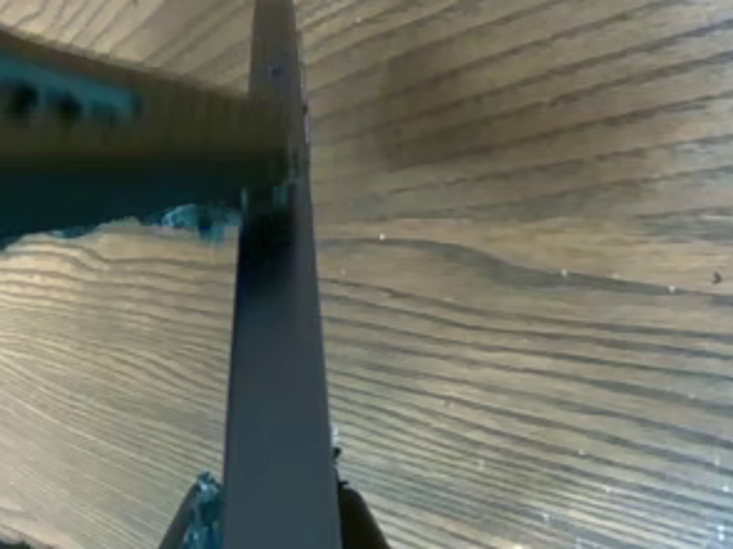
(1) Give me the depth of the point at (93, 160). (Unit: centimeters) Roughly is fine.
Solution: 7 centimeters.
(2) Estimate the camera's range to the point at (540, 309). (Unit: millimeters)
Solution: Approximately 193 millimeters.
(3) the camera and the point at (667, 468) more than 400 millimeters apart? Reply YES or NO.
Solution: NO
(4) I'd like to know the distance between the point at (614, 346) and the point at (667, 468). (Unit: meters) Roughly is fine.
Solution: About 0.03 meters.
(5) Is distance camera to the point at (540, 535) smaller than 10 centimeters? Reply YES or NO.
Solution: NO
